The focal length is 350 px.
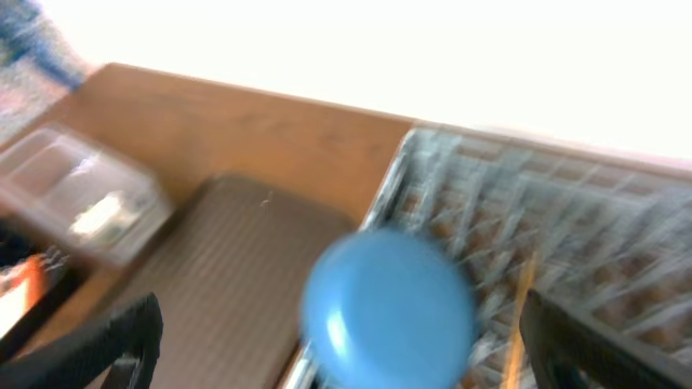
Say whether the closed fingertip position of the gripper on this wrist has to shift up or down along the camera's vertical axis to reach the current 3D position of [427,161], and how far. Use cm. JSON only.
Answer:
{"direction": "up", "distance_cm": 8.3}

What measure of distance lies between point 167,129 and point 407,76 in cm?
51.4

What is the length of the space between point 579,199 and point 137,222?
645 millimetres

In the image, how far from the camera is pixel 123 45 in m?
0.883

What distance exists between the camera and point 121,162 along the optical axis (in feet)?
2.319

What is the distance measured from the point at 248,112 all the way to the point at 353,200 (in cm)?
33.4

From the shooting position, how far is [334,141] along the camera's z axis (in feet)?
2.185

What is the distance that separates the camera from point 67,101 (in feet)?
2.858

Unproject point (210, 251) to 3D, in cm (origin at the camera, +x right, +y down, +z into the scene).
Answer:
(-20.9, 9.3, 55.2)

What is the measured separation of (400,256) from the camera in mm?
373

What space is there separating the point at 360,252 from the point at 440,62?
0.362m

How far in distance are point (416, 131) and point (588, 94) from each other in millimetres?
255

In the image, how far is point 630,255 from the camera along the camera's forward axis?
456 millimetres

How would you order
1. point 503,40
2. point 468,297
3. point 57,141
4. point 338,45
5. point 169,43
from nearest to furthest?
point 468,297, point 503,40, point 338,45, point 57,141, point 169,43

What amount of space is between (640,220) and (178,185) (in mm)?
726

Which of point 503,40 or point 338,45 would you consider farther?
point 338,45

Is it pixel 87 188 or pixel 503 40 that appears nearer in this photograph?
pixel 503 40

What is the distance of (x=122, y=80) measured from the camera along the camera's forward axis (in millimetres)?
898

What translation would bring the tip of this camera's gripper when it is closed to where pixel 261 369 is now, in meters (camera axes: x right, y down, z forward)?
(-0.102, 0.187, 0.343)

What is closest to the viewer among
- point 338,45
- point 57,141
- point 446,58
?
point 446,58

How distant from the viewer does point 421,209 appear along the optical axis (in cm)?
52.9

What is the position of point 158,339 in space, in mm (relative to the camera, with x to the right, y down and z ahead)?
(-49, 39, 93)

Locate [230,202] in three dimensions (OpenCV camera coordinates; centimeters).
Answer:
(-19.3, 1.7, 60.4)

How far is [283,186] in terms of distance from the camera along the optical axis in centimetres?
61.4

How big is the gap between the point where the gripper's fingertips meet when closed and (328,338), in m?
0.261

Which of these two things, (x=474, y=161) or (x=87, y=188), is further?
(x=87, y=188)

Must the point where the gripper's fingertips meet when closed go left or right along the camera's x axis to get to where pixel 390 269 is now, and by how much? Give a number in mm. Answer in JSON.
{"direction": "right", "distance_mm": 50}
